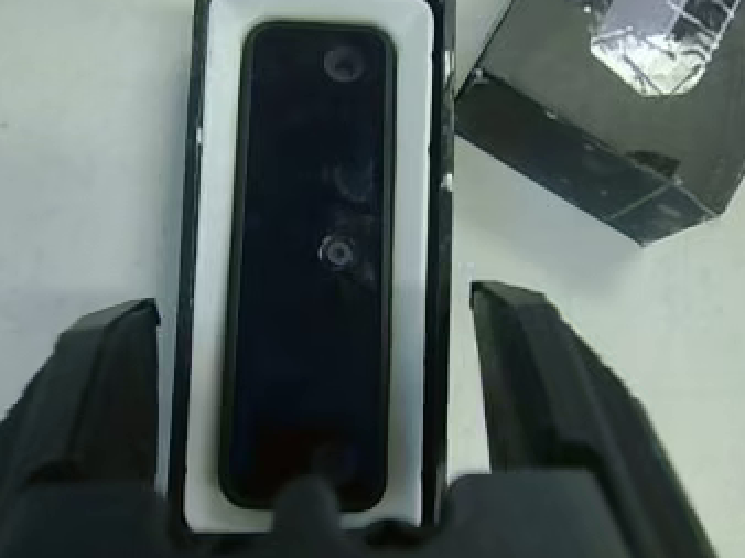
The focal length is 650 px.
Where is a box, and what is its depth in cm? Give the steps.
Position in the image: (199, 245)
Endpoints: (181, 253), (447, 263)
Apparent size = sqrt((447 - 181)**2 + (263 - 253)**2) = 266 px
True size ~ 4.9 cm
Depth = focal length * true size / apparent size = 650 * 4.9 / 266 = 12.0 cm
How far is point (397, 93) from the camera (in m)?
0.123
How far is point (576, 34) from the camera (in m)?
0.122
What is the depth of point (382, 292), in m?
0.120
